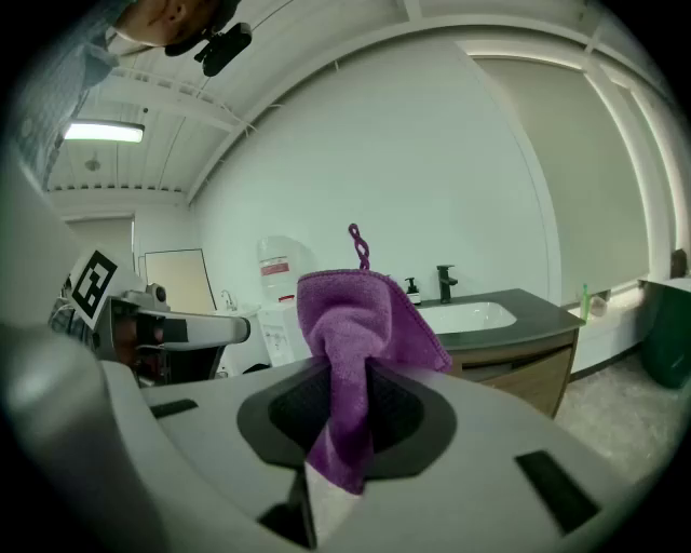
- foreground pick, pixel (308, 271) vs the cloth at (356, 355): The cloth at (356, 355).
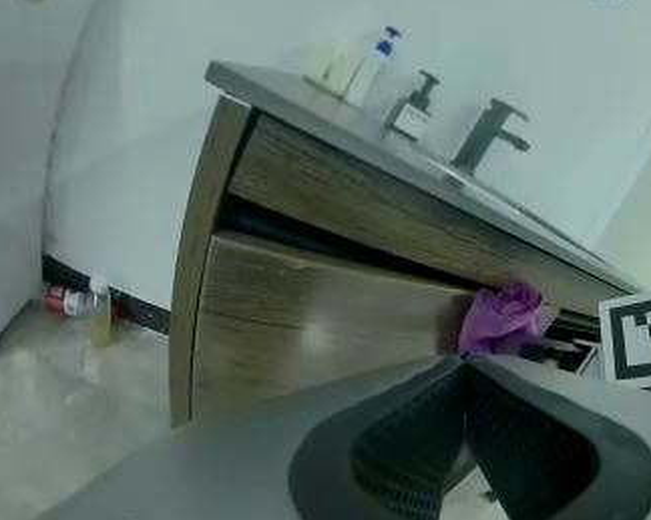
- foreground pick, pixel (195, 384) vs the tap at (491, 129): Pixel (195, 384).
